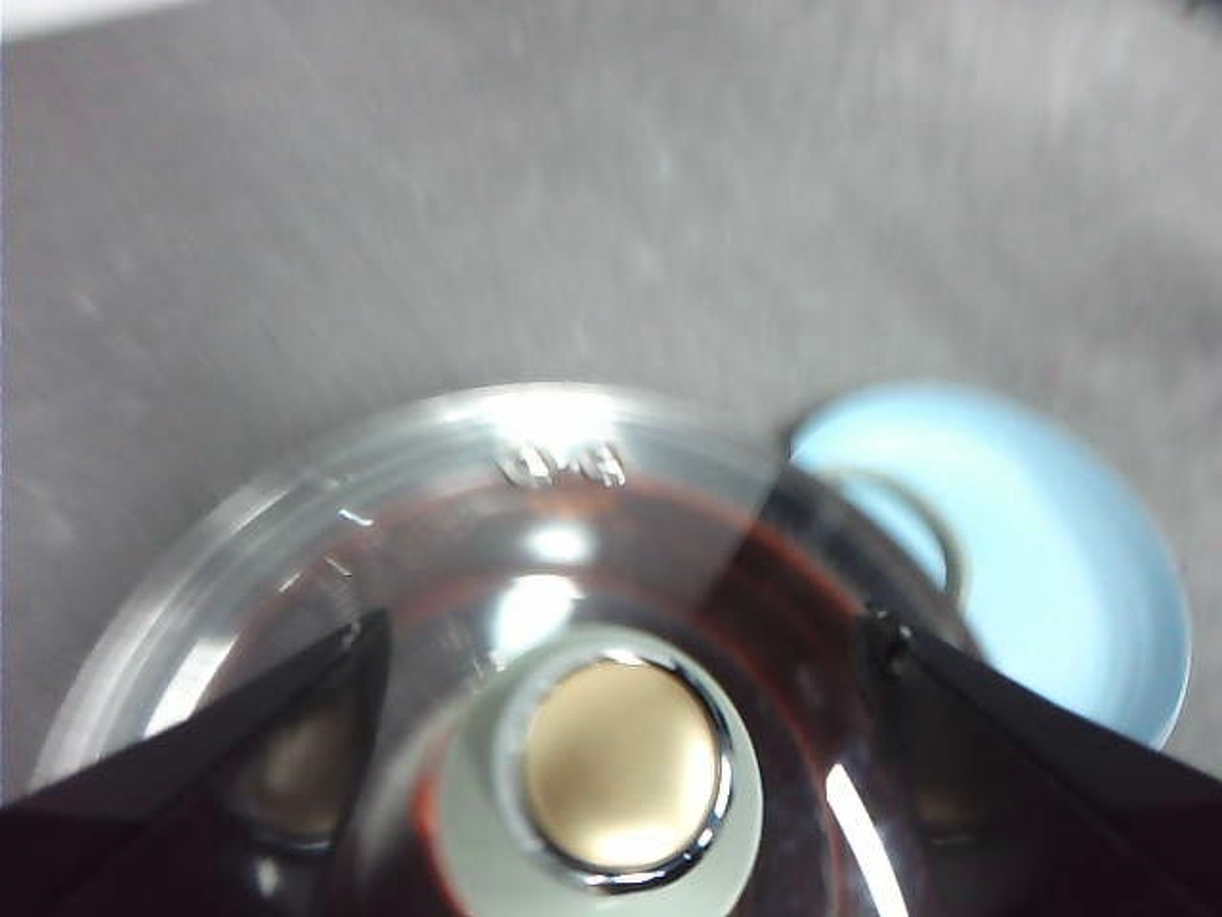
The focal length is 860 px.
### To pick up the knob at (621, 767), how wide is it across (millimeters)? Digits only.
37

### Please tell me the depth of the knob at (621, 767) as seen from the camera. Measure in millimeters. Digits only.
159

